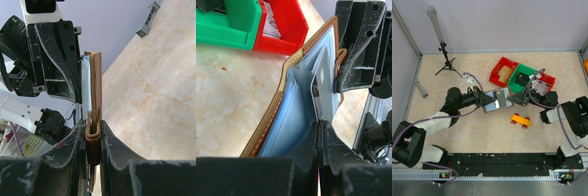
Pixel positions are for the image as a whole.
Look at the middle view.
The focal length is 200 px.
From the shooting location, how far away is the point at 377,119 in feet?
2.106

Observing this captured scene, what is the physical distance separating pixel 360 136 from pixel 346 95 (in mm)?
130

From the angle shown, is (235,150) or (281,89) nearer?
(281,89)

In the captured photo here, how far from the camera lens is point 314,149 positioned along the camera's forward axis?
3.63 inches

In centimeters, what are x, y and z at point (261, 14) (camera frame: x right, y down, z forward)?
(-5.1, -13.3, 32.6)

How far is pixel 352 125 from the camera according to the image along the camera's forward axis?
52.9 cm

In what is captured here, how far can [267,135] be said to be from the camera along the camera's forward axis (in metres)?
0.098

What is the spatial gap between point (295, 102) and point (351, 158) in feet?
0.151

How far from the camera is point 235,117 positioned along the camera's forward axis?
31.4 centimetres

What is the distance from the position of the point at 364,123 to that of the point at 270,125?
519 mm

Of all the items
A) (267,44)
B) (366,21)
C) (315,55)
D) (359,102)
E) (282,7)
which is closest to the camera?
(315,55)

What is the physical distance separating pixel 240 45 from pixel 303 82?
0.246 m

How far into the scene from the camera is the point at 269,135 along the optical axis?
0.097 meters

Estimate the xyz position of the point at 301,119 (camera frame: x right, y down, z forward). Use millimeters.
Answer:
(5, 13, 118)

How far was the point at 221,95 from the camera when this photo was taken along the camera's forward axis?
0.315 metres

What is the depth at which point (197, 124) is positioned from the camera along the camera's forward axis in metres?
0.274

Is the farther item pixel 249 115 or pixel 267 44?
pixel 267 44
